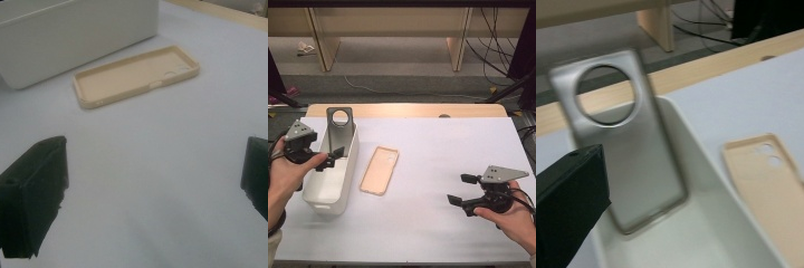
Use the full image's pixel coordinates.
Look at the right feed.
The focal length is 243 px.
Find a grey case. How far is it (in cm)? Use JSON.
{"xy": [620, 151], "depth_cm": 22.8}
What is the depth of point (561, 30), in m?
2.028
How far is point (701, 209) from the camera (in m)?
0.255
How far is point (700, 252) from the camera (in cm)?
23.1
